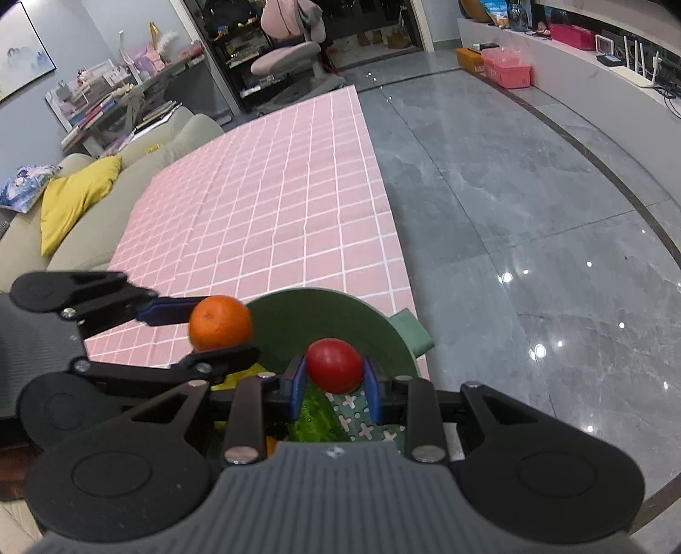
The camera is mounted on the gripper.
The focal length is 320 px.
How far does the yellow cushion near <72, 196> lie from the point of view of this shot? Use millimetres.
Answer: About 966 mm.
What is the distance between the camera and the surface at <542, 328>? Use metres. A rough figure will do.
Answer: That's 0.62 m.
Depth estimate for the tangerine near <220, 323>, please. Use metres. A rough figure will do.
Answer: 0.17 m or so.
